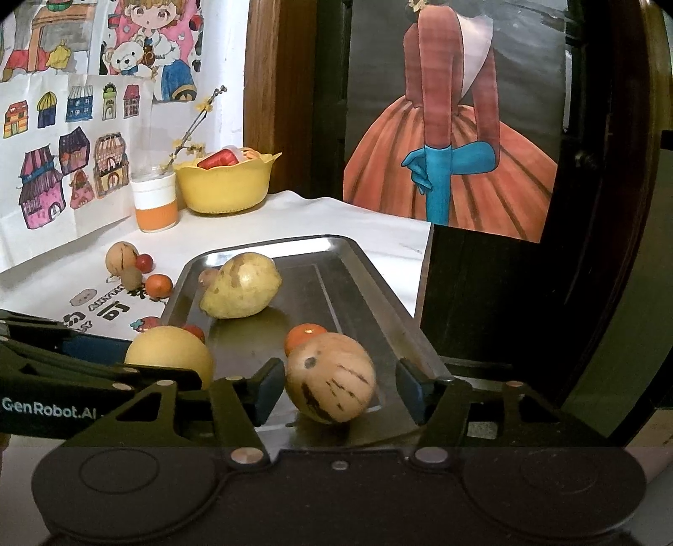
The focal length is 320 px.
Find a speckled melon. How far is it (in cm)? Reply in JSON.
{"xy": [330, 378], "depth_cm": 12.6}
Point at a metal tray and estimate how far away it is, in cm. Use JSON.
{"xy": [332, 287], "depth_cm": 31.6}
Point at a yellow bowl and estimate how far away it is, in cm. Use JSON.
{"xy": [218, 190], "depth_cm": 49.0}
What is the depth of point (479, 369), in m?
1.035
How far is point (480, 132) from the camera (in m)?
0.684
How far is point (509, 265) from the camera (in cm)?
83.5
